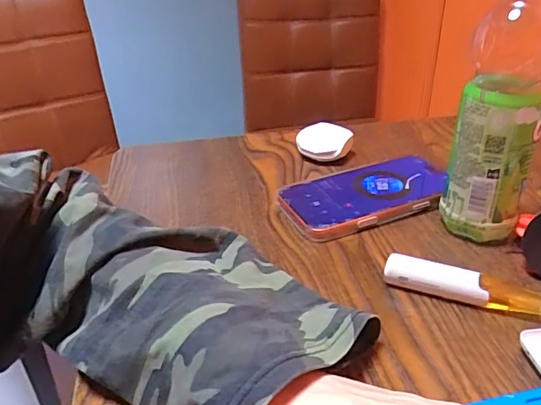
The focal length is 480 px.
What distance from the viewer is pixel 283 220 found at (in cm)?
41.8

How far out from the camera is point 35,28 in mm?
1108

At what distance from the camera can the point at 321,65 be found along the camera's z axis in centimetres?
139.0

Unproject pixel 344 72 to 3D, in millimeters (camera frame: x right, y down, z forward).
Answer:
(220, -386, 1402)

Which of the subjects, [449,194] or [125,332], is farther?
[449,194]

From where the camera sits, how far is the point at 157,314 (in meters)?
0.258

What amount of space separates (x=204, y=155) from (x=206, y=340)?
12.58 inches

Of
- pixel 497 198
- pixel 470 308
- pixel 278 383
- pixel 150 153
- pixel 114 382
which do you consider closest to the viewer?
pixel 278 383

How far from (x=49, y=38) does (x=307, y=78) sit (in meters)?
0.676

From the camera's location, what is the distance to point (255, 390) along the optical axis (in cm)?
21.2

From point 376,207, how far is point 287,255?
0.094 meters

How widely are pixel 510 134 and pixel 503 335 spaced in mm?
137

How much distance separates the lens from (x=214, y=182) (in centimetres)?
48.3

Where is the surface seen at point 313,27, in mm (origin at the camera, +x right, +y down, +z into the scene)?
(120, -488, 1323)

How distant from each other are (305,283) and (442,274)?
96 mm

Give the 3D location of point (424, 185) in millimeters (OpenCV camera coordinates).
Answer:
(148, -16, 447)

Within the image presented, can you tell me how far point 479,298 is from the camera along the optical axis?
30.9 centimetres

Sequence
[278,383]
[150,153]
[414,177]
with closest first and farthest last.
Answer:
[278,383], [414,177], [150,153]

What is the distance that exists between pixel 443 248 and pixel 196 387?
0.242 meters

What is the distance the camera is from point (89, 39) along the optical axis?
3.825 ft

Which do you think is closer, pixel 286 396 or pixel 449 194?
pixel 286 396

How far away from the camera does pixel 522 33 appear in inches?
12.46
